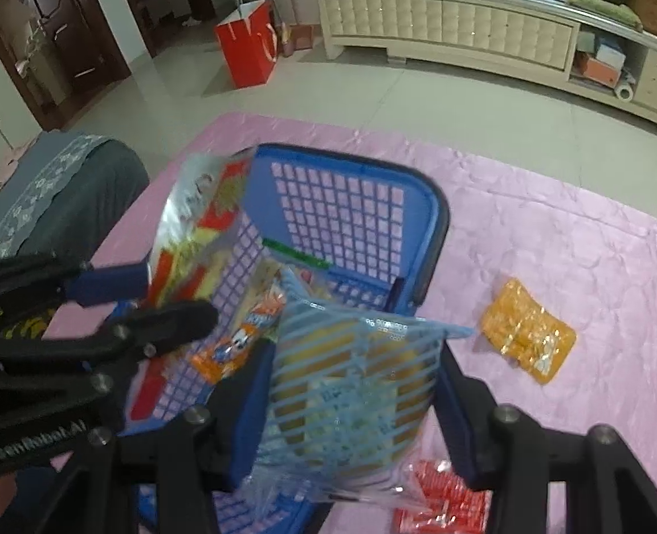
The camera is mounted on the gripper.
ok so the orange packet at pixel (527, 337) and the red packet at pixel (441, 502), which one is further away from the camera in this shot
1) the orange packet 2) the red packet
1
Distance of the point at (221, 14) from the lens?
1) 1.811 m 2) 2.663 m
2
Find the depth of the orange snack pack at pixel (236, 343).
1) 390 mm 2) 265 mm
2
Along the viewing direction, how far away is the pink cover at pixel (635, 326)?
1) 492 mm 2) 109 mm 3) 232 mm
3
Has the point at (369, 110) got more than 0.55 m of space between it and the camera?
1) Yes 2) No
1
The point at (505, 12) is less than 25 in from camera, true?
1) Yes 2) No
2
